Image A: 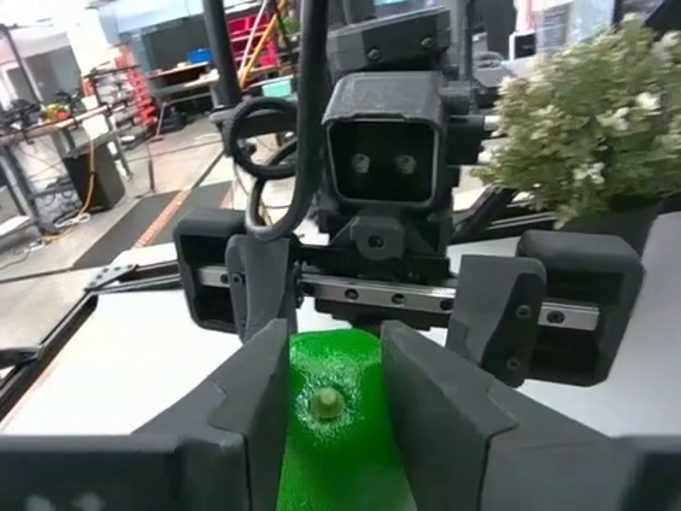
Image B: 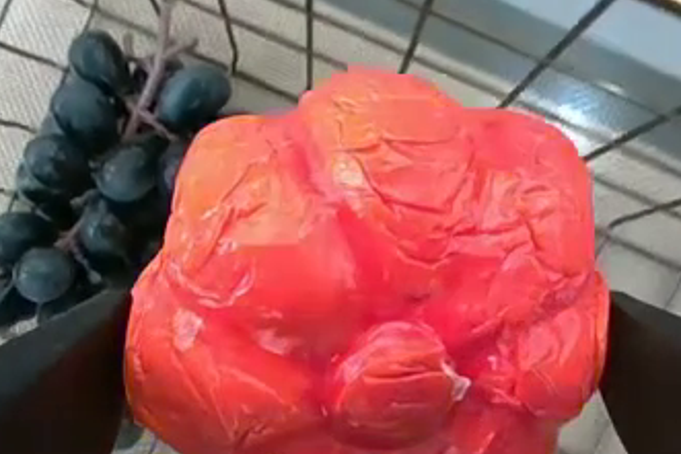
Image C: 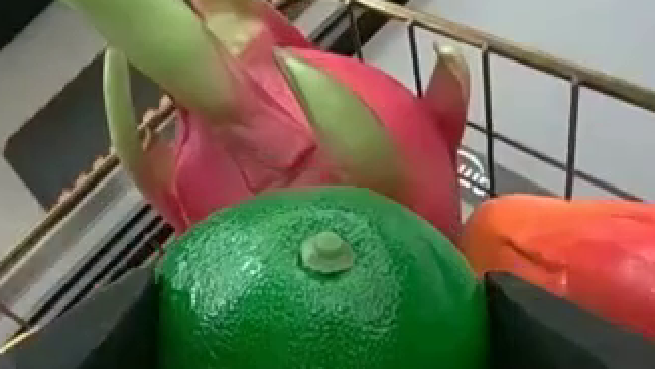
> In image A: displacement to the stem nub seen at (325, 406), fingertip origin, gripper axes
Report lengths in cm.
0.4 left, 0.6 down, 1.7 back
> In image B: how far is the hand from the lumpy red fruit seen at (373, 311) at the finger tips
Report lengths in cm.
2.5
